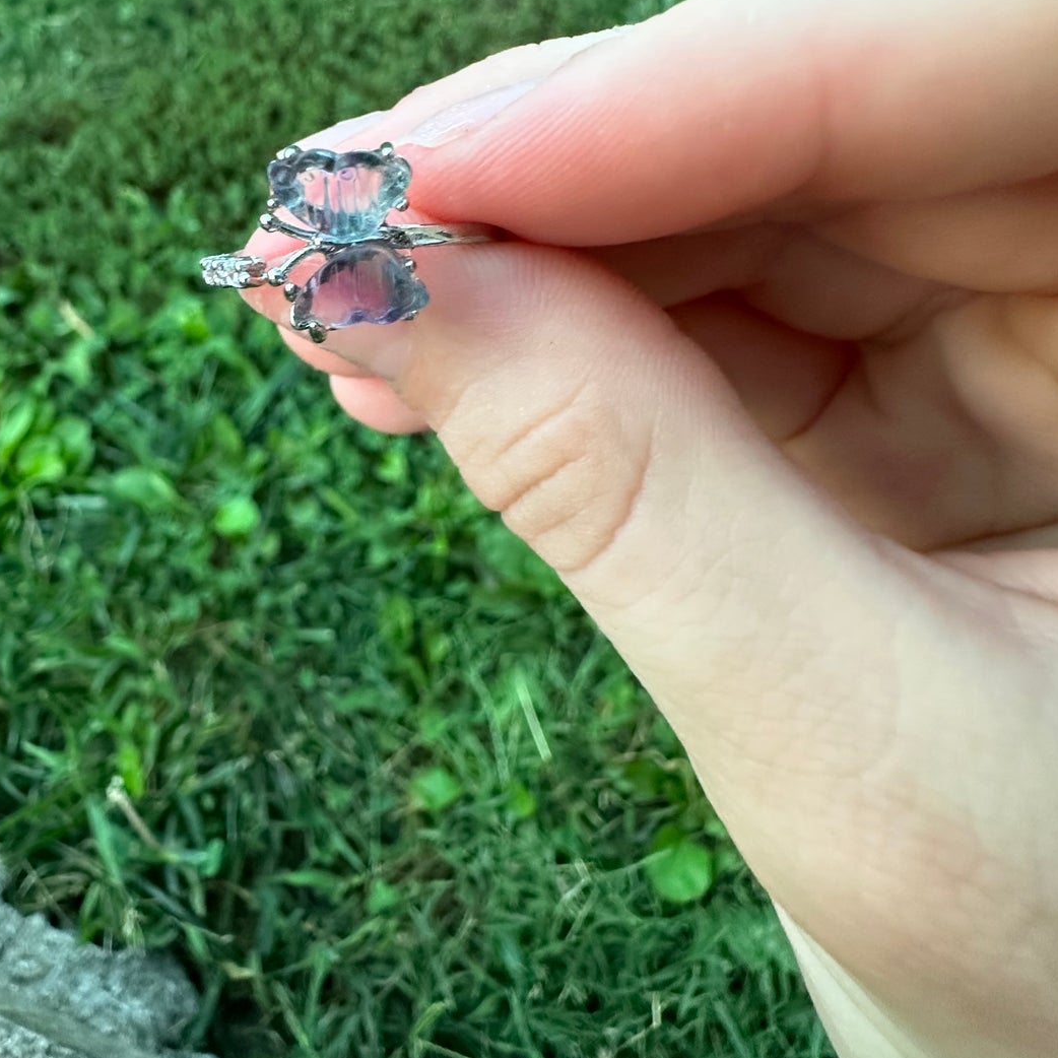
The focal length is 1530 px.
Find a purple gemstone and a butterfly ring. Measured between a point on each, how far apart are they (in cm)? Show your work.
Purple gemstone: pixel (340, 189), depth ≈ 10.2 cm
Butterfly ring: pixel (338, 240), depth ≈ 10.0 cm
Difference in the image plane ≈ 0.3 cm
Depth difference = 10.2 − 10.0 = 0.2 cm
Distance = √(difference in the image plane² + depth difference²) = √(0.3² + 0.2²) = 0.4 cm
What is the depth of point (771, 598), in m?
0.102
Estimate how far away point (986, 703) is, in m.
0.097
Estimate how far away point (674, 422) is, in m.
0.107
